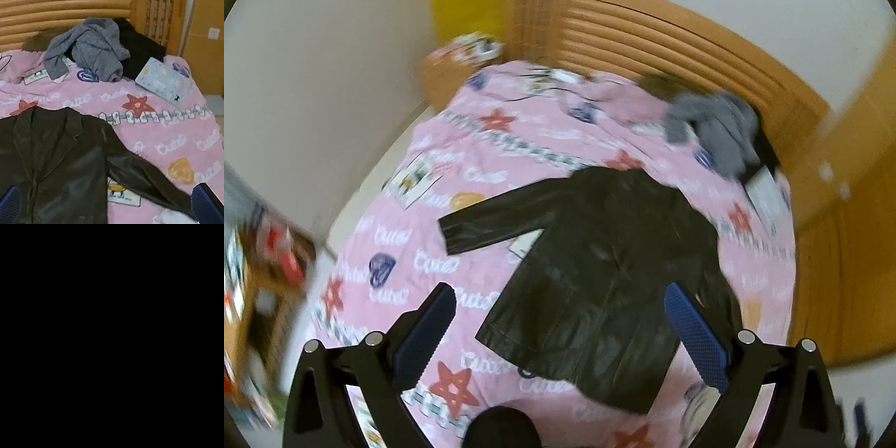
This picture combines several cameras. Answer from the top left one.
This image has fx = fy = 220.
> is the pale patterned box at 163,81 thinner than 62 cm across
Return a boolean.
True
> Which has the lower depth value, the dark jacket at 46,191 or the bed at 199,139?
The dark jacket
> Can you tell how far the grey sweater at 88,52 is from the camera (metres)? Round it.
1.08 m
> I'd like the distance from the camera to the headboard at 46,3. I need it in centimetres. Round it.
113 cm
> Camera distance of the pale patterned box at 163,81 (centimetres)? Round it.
117 cm
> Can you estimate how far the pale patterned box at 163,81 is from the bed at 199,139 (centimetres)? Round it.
40 cm
